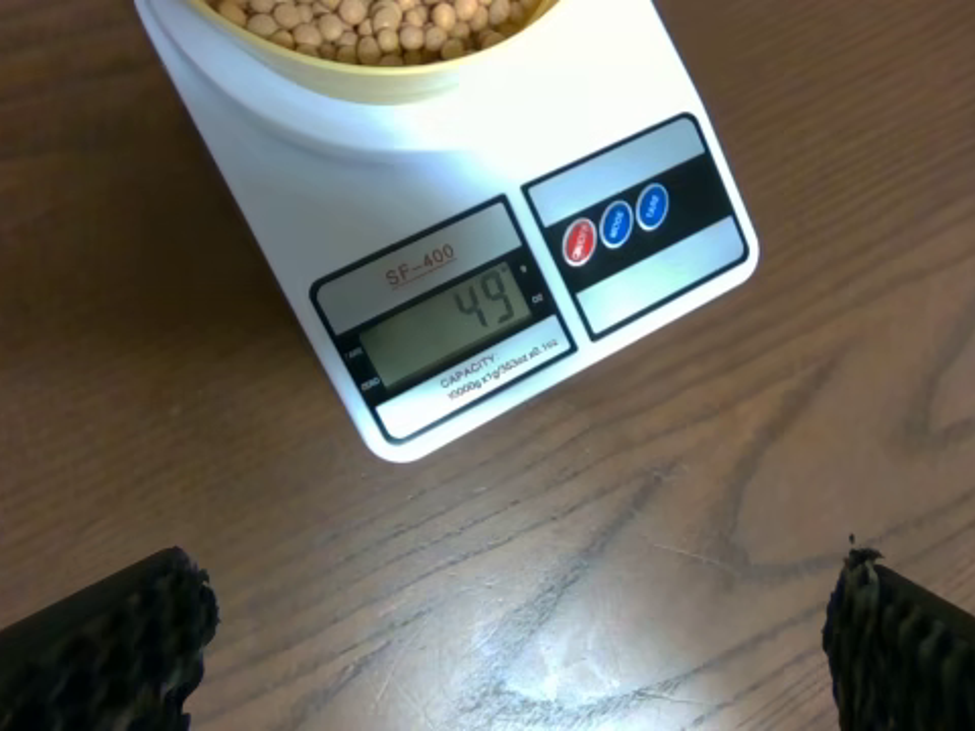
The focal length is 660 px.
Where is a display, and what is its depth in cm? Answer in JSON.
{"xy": [439, 327], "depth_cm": 20.4}
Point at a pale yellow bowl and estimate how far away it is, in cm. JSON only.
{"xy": [372, 84], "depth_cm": 16.4}
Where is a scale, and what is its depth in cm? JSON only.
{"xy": [498, 224], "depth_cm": 20.7}
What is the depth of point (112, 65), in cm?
20.5
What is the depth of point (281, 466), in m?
0.209
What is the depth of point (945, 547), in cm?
26.0
